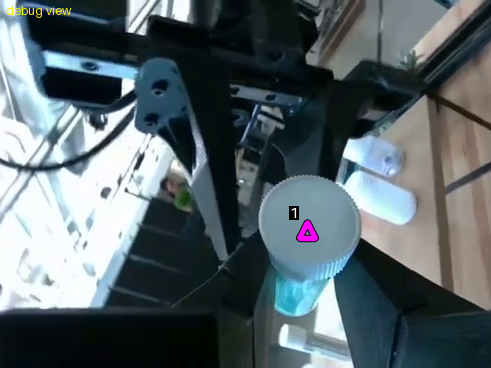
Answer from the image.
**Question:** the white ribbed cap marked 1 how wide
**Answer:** 2.6 cm

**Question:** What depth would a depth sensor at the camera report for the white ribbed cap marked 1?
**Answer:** 8.3 cm

